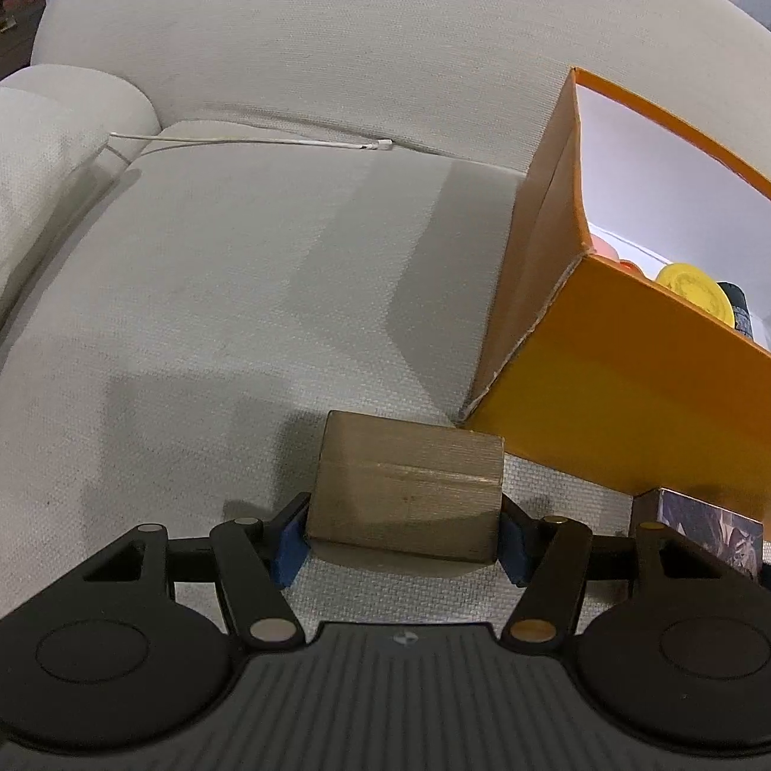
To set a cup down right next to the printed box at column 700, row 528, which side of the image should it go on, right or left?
Right

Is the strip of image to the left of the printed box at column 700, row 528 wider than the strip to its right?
Yes

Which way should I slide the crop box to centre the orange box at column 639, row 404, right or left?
Right

